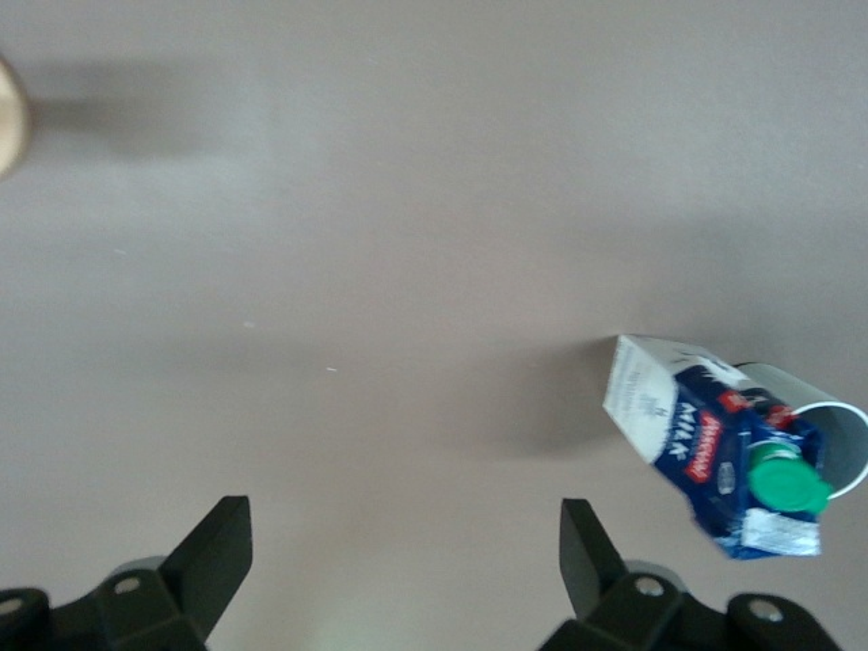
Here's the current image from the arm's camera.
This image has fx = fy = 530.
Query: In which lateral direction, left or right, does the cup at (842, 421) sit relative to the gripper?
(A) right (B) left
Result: A
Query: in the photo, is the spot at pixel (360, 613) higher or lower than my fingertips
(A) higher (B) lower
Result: B
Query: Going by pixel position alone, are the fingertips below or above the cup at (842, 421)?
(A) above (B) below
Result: B
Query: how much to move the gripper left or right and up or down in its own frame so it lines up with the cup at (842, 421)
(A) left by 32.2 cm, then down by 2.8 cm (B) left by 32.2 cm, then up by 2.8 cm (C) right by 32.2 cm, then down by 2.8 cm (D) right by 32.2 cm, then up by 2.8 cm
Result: C
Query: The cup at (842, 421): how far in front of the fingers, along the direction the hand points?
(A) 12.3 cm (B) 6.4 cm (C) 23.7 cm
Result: C
